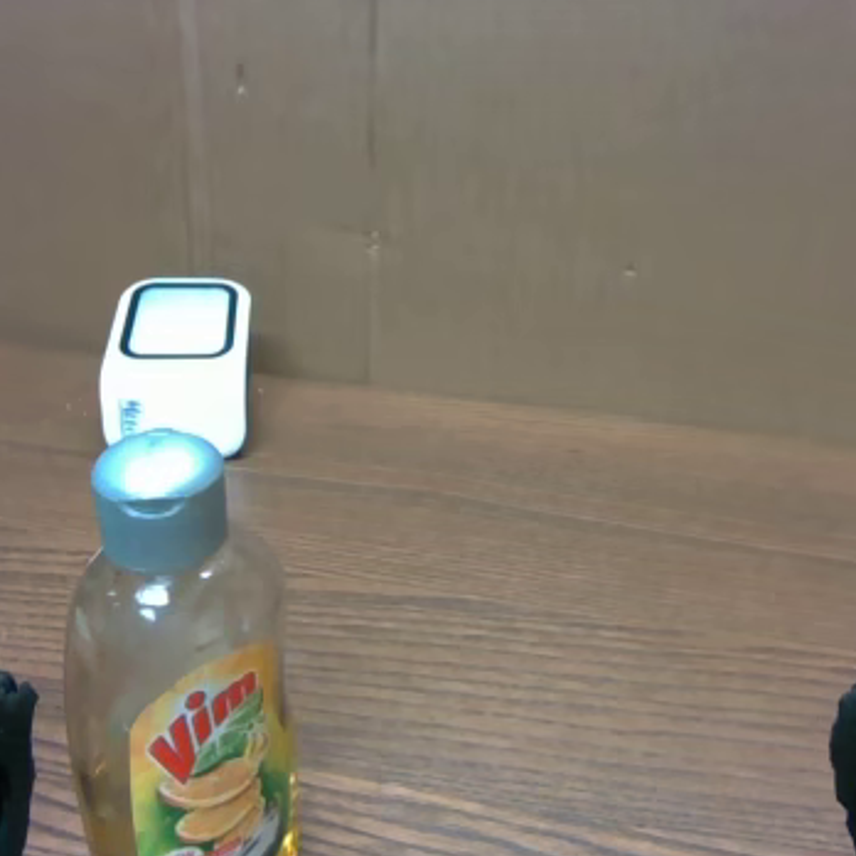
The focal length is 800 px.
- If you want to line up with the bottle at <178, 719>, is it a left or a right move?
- left
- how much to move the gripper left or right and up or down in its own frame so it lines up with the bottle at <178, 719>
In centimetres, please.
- It's 7.1 centimetres to the left and 8.3 centimetres down.
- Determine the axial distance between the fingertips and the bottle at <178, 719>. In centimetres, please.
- About 8.3 centimetres along the axis.
